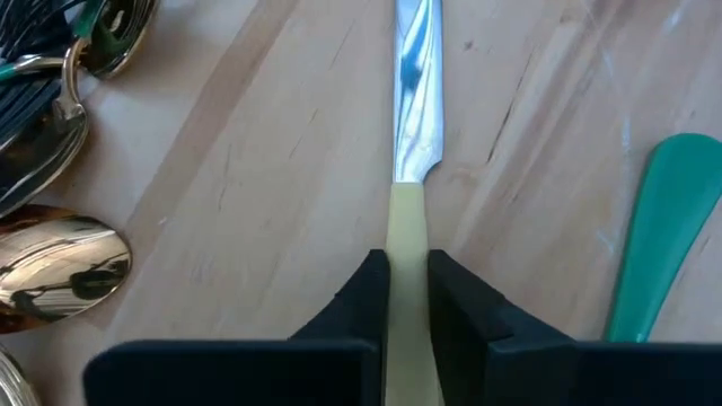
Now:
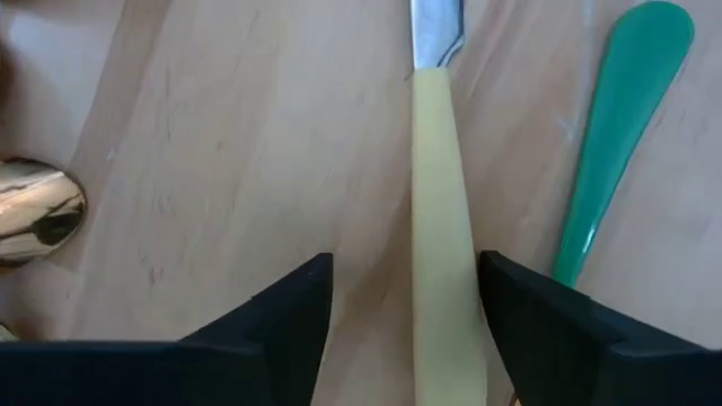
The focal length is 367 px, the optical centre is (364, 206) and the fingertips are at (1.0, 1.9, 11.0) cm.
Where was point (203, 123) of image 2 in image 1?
[255, 200]
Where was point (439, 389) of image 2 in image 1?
out of view
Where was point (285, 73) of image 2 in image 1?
[337, 165]
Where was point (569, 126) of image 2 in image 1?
[609, 242]
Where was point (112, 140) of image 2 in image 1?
[167, 207]
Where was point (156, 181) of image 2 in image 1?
[203, 247]
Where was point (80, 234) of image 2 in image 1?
[118, 294]
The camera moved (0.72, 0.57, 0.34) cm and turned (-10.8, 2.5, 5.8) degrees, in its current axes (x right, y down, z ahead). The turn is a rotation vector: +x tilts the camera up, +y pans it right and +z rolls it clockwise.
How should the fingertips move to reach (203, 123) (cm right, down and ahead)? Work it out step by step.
Match in image 1: (255, 200)
Lens distortion: small
With the camera's turn undone = (255, 200) rotated by (10.8, -2.5, -5.8) degrees = (231, 142)
Parallax in x = 231 − 203 = 28 px
Pixels from centre = 231 − 364 = -133 px
Depth = (focal length × move right − pixels from centre × move ahead) ÷ parallax = (367 × 0.72 − (-133) × 0.34) ÷ 28 = (264.24 − (-45.22)) ÷ 28 = 309.46 ÷ 28 = 11.1 cm
Right of the camera = (x − centre x) × depth ÷ focal length = (203 − 364) × 11.1 ÷ 367 = -4.9 cm
Down from the camera = (y − centre y) × depth ÷ focal length = (123 − 206) × 11.1 ÷ 367 = -2.5 cm
From the fingertips = (right, down, depth) − fingertips = (-4.9, -2.5, 11.1) − (1.0, 1.9, 11.0) = (-5.9, -4.4, 0.1) cm
Between the fingers? no
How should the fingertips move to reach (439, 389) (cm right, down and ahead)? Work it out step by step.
Match in image 1: out of view, so can't triangulate
Depth by eye ≈ 9.2 cm
Right of the camera = (x − centre x) × depth ÷ focal length = (439 − 364) × 9.2 ÷ 367 = 1.9 cm
Down from the camera = (y − centre y) × depth ÷ focal length = (389 − 206) × 9.2 ÷ 367 = 4.6 cm
From the fingertips = (right, down, depth) − fingertips = (1.9, 4.6, 9.2) − (1.0, 1.9, 11.0) = (0.9, 2.7, -1.8) cm
Between the fingers? no
